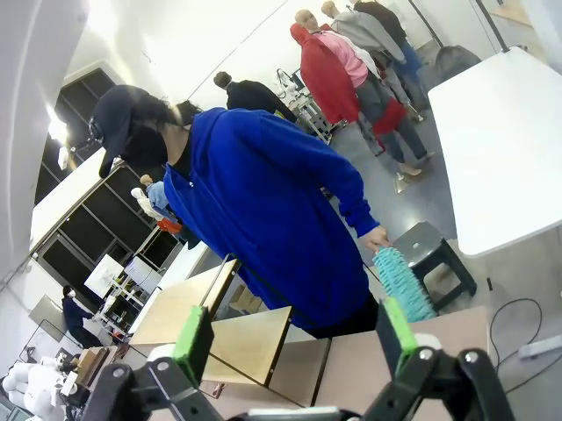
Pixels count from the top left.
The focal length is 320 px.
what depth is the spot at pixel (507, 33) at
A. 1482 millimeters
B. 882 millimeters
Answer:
A
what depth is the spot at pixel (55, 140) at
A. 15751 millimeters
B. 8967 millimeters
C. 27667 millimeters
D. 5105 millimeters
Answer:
D
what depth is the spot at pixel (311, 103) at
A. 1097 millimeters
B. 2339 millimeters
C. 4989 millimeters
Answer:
C
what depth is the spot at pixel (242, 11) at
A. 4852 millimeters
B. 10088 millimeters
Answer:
A
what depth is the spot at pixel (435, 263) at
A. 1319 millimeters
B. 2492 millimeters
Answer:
A
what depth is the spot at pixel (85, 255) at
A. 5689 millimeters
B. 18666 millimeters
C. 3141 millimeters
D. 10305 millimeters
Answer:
A
